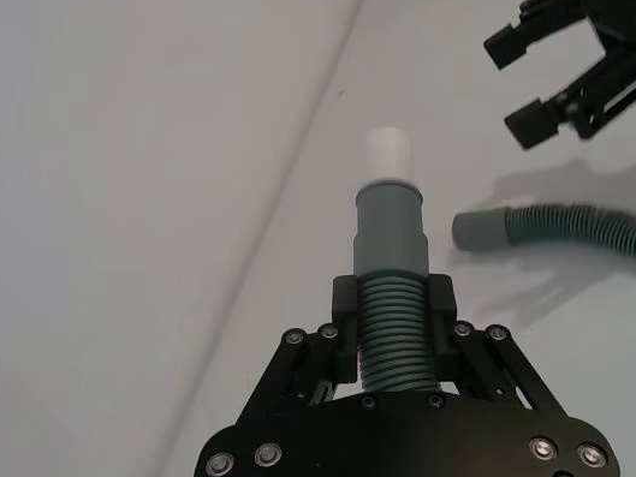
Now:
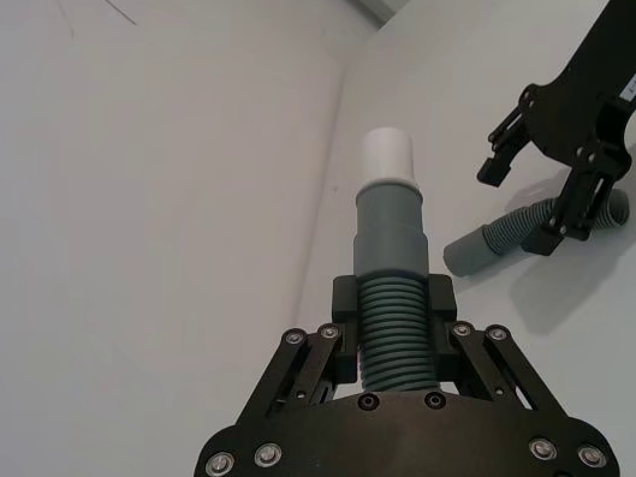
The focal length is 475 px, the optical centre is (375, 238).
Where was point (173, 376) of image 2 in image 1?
[137, 268]
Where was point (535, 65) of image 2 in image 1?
hidden
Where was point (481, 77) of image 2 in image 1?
hidden
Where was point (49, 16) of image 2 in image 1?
out of view
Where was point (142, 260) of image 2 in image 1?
[119, 129]
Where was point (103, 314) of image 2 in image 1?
[66, 186]
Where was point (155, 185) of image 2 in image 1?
[147, 40]
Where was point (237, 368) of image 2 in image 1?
[207, 269]
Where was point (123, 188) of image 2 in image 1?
[107, 35]
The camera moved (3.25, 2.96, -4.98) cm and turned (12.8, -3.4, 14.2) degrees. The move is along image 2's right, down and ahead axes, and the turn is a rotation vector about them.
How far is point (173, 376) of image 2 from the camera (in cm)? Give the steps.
Same point in image 1: (137, 268)
Lens distortion: small
Corrected for the turn = (137, 268) rotated by (-12.8, 3.4, -14.2) degrees = (188, 431)
Disparity in y = 431 − 376 = 55 px
Pixels from centre = 431 − 238 = 193 px
Depth = (focal length × move down − pixels from centre × move ahead) ÷ disparity = (475 × 2.96 − 193 × (-4.98)) ÷ 55 = (1406 − (-961.14)) ÷ 55 = 2367.14 ÷ 55 = 43.0 cm
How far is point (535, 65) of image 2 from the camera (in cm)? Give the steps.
Same point in image 1: hidden, so can't triangulate
Depth ≈ 44.2 cm
